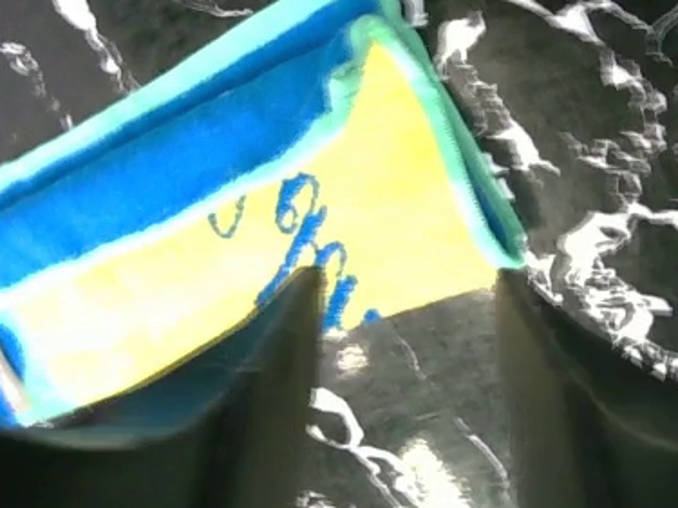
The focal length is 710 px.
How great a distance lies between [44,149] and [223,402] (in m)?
0.23

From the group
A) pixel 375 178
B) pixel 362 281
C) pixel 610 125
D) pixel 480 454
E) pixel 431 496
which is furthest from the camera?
pixel 431 496

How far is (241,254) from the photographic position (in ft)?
0.89

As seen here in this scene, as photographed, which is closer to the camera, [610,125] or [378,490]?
[610,125]

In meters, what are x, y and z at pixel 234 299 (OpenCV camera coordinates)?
(-0.040, 0.017, 0.283)

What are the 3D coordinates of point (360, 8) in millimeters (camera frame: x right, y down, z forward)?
(6, -74, 207)

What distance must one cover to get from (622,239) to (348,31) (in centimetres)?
10.9

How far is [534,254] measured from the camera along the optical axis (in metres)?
0.23

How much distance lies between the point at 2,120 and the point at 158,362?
0.12m

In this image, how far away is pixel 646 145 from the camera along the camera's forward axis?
20.1 cm

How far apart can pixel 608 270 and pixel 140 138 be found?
17.3cm

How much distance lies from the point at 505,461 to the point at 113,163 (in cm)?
22.7

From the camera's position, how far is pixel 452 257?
0.766 feet

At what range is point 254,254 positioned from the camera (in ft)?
0.88

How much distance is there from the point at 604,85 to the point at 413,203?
0.232ft

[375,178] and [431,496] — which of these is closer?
[375,178]

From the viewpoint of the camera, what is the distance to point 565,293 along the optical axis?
238mm

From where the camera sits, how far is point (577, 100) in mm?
202

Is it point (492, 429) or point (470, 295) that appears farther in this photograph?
point (470, 295)

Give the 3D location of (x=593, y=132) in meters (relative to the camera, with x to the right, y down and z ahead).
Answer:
(0.077, -0.036, 0.205)

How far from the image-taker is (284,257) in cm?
26.4

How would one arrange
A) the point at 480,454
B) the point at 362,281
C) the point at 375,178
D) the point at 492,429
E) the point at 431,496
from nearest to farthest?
the point at 492,429
the point at 375,178
the point at 362,281
the point at 480,454
the point at 431,496

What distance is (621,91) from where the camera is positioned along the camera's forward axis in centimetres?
19.6
